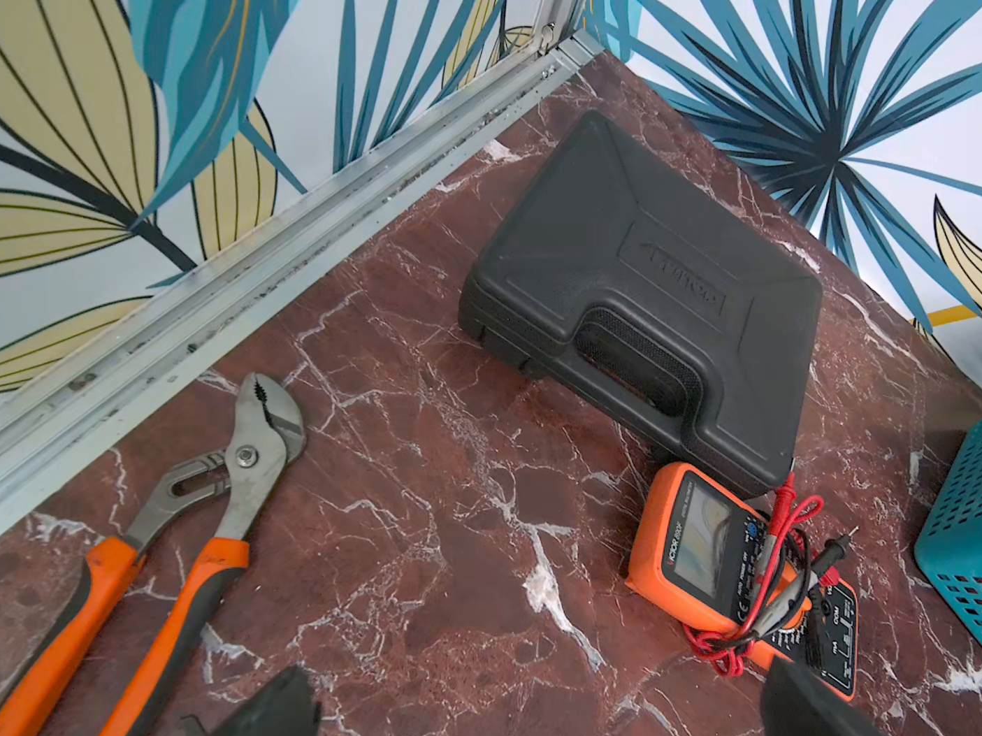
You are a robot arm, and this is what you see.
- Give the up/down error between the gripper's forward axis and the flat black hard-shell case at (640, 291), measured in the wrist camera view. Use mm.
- Up 20 millimetres
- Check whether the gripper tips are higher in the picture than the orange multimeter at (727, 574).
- No
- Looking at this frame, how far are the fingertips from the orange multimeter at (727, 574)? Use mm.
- Approx. 218 millimetres
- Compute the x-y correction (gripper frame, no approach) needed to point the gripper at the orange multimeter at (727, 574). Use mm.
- Right 111 millimetres, down 116 millimetres
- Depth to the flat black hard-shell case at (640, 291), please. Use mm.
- Approx. 301 millimetres
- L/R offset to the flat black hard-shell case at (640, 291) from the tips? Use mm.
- Right 64 millimetres
